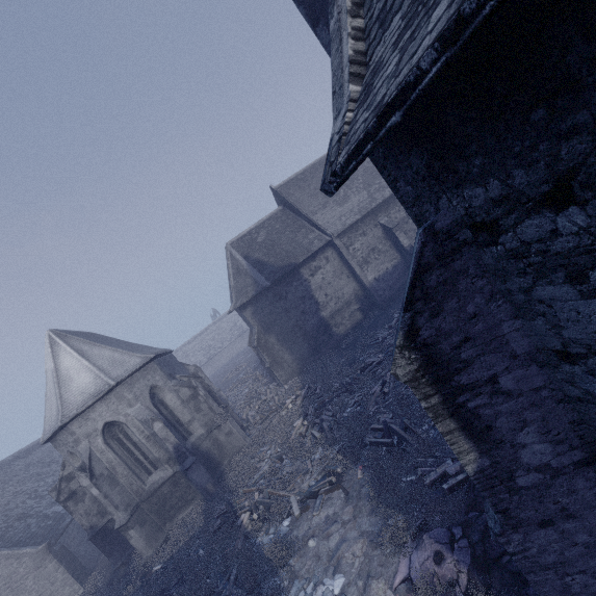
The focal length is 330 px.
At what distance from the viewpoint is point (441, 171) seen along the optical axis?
3.08 metres

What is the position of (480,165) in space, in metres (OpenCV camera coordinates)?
(1.51, -1.09, 2.76)

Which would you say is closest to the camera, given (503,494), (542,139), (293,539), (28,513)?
(542,139)

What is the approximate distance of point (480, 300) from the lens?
346 cm

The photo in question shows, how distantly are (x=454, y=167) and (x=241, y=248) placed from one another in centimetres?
2470

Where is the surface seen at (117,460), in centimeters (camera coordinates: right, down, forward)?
(-881, 794, 1617)

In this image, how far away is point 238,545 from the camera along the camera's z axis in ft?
37.1

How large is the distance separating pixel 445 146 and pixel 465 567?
723cm

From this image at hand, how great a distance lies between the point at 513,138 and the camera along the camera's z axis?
2430 mm

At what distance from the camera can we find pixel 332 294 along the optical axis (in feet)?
84.2

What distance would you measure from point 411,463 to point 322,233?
19441mm

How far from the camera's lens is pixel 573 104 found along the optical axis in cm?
204

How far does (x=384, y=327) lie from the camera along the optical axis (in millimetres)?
21083

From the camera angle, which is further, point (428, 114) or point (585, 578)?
point (585, 578)

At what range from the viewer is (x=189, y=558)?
12.5 meters

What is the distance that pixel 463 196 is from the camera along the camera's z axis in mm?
3055

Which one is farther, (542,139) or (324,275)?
(324,275)

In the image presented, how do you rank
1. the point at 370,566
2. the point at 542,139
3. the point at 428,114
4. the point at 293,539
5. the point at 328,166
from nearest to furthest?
the point at 542,139 < the point at 428,114 < the point at 328,166 < the point at 370,566 < the point at 293,539

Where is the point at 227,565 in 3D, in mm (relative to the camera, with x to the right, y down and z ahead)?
(-2377, 9032, 10969)

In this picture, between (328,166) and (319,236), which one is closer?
(328,166)

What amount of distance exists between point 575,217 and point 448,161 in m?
1.09

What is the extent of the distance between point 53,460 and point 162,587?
983 inches

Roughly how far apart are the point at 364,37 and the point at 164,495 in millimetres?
19497
